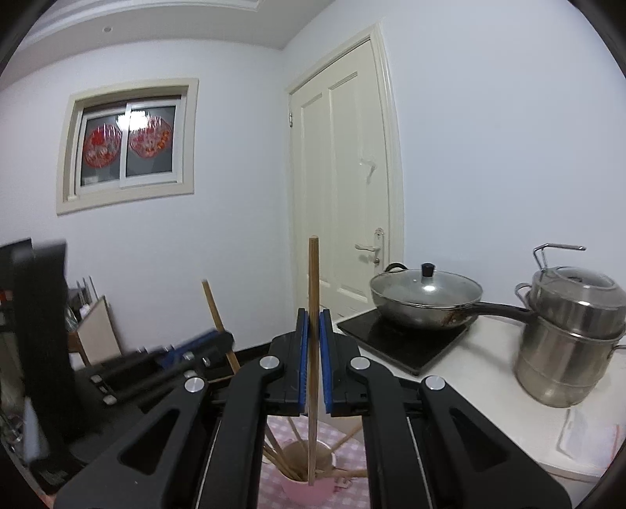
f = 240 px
Question: Tell me how far into the scene the surface at column 292, row 379 sits, measured from the camera.
Answer: around 7.3 cm

Question: Tell me how far into the scene the surface at column 228, row 103 sits, measured from the camera.
Answer: around 139.1 cm

Question: Tell me how far into the scene the surface at column 182, row 372 sits, measured from the camera.
Answer: around 11.2 cm

